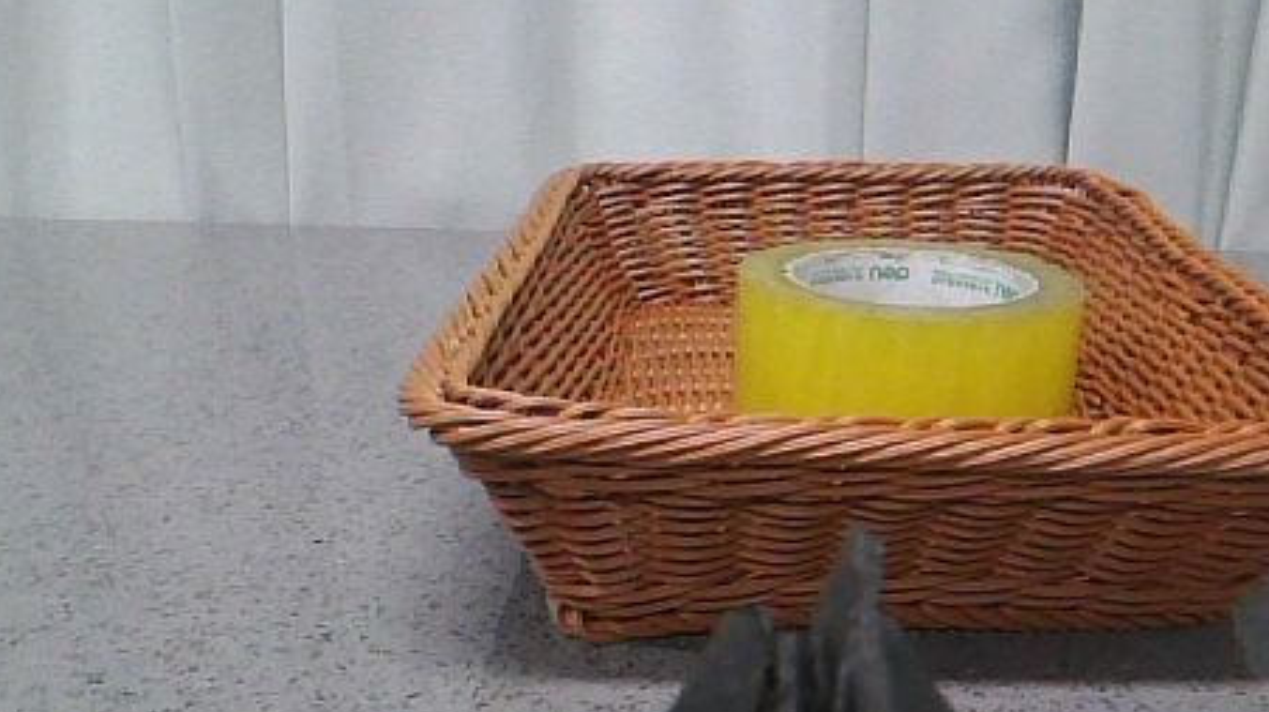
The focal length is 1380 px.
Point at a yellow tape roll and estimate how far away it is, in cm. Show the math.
Position in the image: (853, 327)
Edges: (735, 327), (1079, 327)
Size in the image = 1079 - 735 = 344 px
Actual size ≈ 10.5 cm
Distance = focal length × actual size / size in the image = 1380 × 10.5 / 344 = 42.1 cm
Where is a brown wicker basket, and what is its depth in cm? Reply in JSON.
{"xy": [1191, 530], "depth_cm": 31.7}
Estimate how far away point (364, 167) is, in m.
0.76
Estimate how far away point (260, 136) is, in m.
0.75
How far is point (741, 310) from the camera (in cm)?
43.0
